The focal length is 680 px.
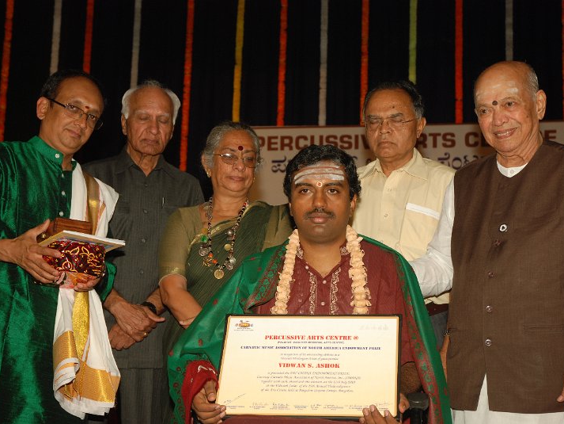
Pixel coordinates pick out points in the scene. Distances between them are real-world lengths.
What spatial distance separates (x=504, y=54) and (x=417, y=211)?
13.8ft

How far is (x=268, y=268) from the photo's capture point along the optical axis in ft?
9.71

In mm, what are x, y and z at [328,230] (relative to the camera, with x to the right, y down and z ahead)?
(199, 77, 2891)

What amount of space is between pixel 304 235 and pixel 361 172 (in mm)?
1079

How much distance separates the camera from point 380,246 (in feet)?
9.75

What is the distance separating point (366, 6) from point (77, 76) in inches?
185

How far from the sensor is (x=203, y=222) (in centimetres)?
361

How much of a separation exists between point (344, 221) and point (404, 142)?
3.07 ft

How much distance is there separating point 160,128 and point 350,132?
10.6 feet

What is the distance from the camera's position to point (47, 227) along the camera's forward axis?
2912mm

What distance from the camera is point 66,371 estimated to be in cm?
293

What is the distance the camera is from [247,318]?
258cm

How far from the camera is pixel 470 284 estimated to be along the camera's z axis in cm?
282

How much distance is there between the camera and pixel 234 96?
7.63m

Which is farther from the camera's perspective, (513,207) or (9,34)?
(9,34)

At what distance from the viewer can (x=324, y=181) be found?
9.67 ft

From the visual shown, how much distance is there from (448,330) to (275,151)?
4.32 metres

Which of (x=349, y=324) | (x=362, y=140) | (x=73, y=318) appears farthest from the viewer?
(x=362, y=140)

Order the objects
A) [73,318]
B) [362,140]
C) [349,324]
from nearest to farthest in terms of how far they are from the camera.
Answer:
[349,324] < [73,318] < [362,140]

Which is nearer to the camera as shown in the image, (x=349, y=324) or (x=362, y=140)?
(x=349, y=324)

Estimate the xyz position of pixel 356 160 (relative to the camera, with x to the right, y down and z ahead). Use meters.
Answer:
(0.75, -0.52, 6.87)

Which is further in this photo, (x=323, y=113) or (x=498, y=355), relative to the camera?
(x=323, y=113)

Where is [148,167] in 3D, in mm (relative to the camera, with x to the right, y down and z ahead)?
(-812, -269, 4149)
